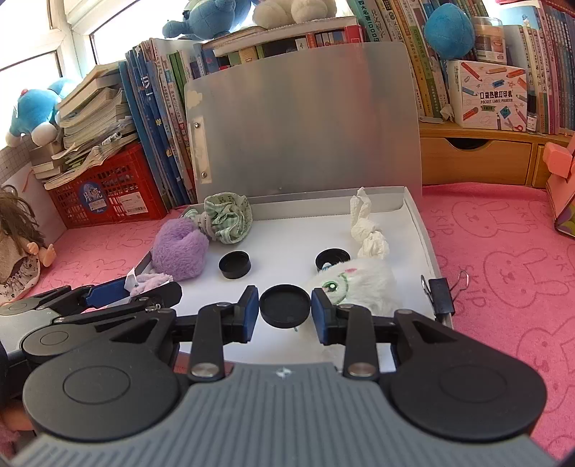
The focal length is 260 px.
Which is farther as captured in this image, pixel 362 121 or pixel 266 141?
pixel 266 141

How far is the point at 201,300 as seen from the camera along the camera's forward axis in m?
0.259

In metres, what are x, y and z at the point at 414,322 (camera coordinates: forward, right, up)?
(0.079, 0.044, -0.032)

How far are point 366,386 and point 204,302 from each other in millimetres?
232

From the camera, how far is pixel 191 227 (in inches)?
11.78

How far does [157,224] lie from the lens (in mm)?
426

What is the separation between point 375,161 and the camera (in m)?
0.316

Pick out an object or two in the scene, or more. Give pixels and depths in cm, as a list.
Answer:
- black cap (284,305): 14.7 cm
- white plush (355,284): 18.7 cm
- box (426,237): 21.5 cm

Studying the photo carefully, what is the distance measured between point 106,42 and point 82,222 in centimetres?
52.1

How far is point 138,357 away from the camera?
0.055 metres

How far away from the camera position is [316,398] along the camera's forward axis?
47 millimetres

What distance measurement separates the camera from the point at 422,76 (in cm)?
31.5

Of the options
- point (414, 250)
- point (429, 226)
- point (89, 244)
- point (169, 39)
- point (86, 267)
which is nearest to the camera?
point (414, 250)

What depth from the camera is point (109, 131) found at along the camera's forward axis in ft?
1.107

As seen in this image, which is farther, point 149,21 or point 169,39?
point 149,21

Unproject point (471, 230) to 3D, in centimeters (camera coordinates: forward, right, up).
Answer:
(25.8, 21.9, -0.3)

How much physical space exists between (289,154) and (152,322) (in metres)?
0.302

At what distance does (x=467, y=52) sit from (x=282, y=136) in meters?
0.295
